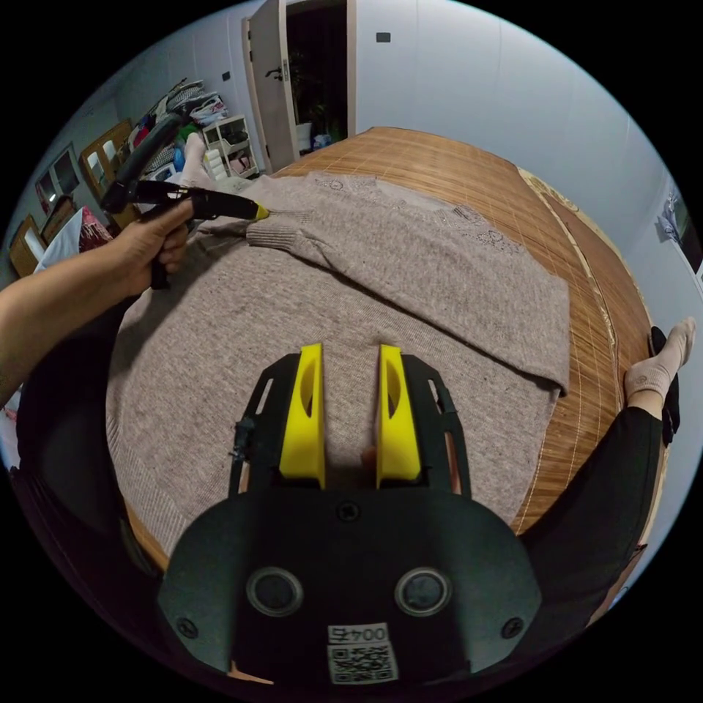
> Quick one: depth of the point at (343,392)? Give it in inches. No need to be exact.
Approximately 6 inches
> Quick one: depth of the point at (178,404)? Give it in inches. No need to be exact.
Approximately 6 inches
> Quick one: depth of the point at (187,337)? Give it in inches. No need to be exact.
Approximately 7 inches
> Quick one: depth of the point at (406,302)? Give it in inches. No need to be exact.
Approximately 7 inches
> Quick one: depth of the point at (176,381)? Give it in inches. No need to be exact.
Approximately 6 inches
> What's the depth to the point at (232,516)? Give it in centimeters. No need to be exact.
Approximately 4 centimeters
